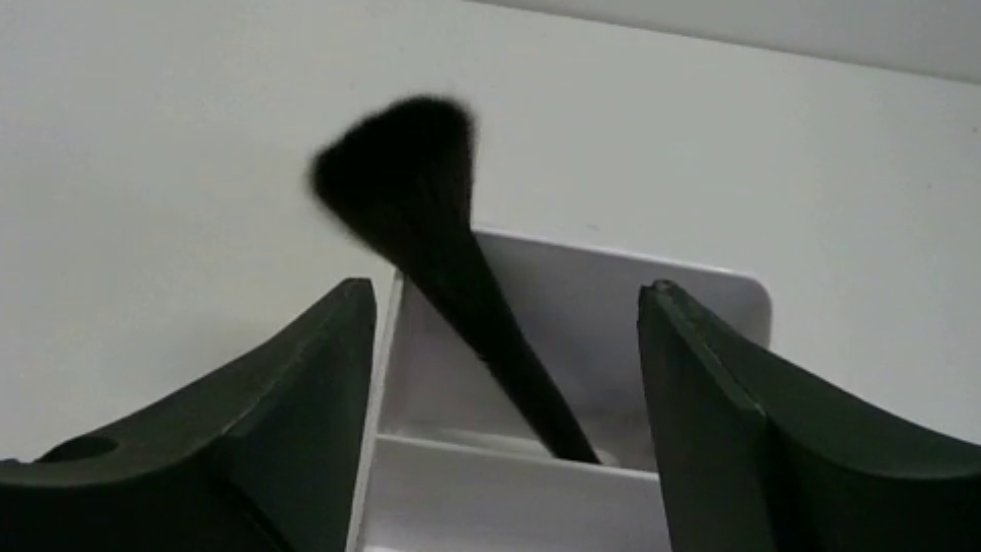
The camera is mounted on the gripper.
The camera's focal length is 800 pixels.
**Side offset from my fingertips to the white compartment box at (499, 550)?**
left by 4 mm

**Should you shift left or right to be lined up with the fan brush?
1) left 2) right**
1)

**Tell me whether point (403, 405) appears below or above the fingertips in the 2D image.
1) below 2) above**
1)

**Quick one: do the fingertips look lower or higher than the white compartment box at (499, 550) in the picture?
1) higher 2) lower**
1)

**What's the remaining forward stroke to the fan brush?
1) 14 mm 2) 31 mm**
2)

